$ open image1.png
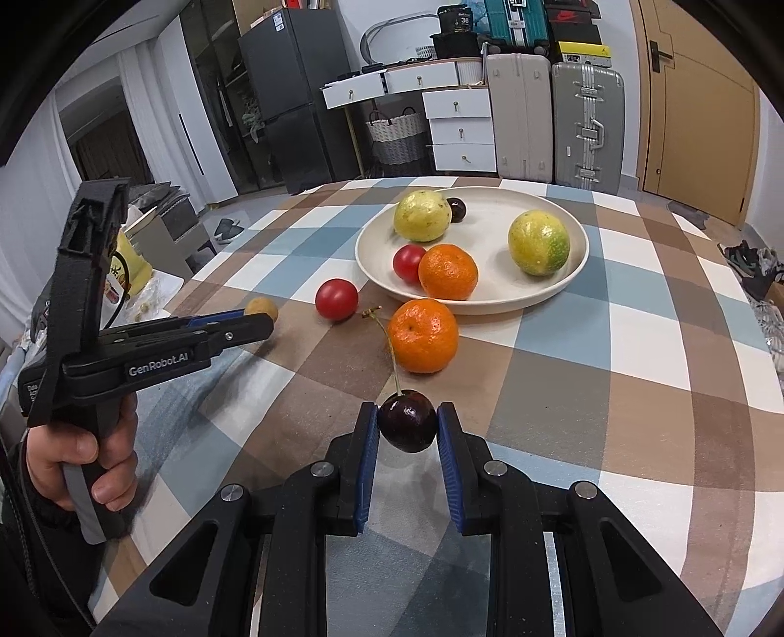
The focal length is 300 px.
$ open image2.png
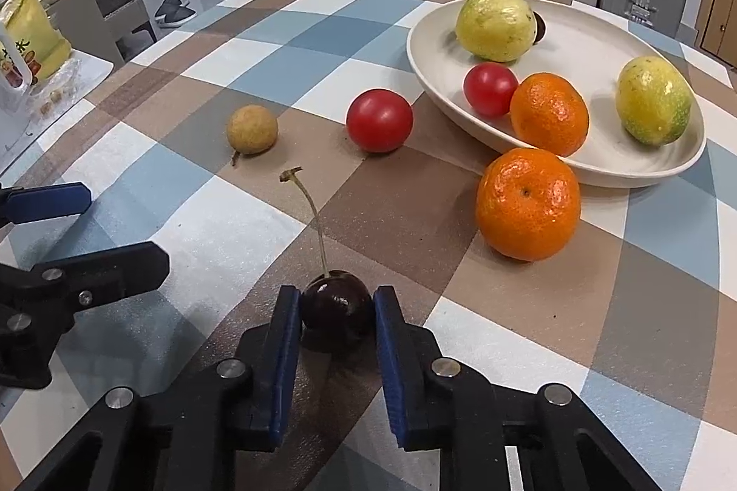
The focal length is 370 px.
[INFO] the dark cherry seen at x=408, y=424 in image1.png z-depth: 11 centimeters
